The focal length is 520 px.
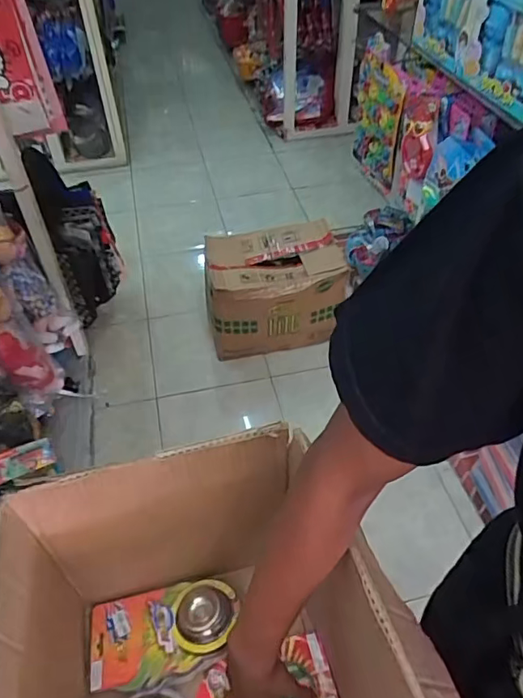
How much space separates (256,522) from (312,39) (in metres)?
2.410

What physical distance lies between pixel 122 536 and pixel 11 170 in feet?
3.716

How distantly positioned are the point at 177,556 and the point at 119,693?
15.7 cm

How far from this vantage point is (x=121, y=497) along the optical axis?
52.8 centimetres

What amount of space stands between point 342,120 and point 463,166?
64.15 inches

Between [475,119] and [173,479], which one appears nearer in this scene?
[173,479]

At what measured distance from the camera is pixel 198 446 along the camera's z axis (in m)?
0.516

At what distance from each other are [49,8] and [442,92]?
183.2cm

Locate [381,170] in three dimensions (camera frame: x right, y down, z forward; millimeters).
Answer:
(387, -574, 1688)

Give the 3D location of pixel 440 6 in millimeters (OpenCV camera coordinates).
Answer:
(412, -789, 1210)

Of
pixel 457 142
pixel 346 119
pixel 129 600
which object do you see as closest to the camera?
pixel 129 600

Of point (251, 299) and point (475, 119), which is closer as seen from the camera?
point (475, 119)

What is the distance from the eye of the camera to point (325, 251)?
1.719 metres

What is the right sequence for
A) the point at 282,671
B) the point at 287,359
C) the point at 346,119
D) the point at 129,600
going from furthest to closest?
the point at 346,119, the point at 287,359, the point at 129,600, the point at 282,671

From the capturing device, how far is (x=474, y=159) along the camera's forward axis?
1.254 metres

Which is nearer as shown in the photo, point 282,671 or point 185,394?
point 282,671

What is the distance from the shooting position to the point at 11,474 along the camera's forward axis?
1.305 meters

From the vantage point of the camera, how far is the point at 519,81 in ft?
3.398

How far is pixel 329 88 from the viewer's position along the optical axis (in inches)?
104.34

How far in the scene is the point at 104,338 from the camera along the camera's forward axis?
182.7 cm

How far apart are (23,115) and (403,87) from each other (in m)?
1.006

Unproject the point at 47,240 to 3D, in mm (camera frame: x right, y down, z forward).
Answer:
(-612, -311, 1498)

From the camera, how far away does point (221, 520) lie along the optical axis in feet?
2.004
